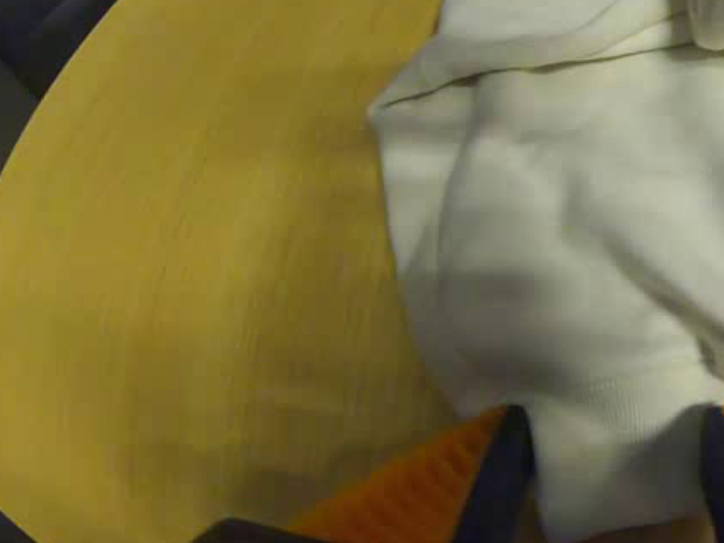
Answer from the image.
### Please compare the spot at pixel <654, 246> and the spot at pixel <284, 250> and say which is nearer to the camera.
spot at pixel <654, 246>

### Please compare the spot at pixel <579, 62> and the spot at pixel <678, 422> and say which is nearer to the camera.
spot at pixel <678, 422>

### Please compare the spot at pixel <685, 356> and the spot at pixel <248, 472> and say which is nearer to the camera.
spot at pixel <685, 356>

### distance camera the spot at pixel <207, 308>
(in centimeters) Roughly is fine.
20

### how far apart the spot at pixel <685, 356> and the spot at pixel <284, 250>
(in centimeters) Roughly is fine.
14

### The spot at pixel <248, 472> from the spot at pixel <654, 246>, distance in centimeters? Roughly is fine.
15

